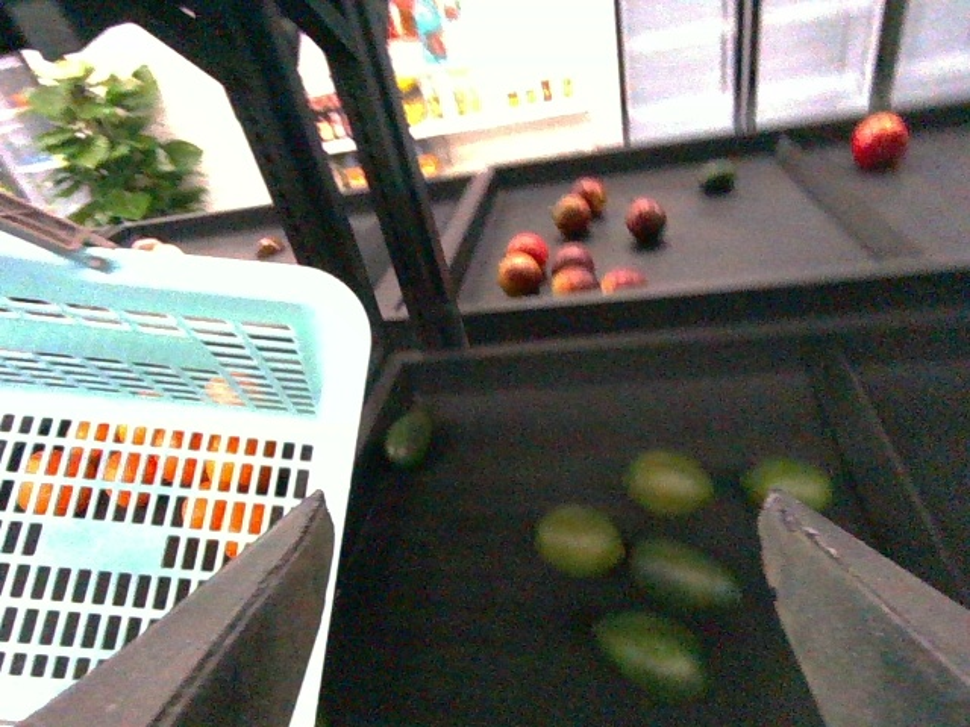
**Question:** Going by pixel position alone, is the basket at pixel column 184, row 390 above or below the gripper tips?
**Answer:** Above

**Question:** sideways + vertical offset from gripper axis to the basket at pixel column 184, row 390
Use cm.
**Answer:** Left 22.3 centimeters, down 15.6 centimeters

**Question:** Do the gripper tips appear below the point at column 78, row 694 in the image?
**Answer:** No

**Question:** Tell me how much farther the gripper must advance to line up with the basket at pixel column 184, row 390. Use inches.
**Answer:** About 11.2 inches

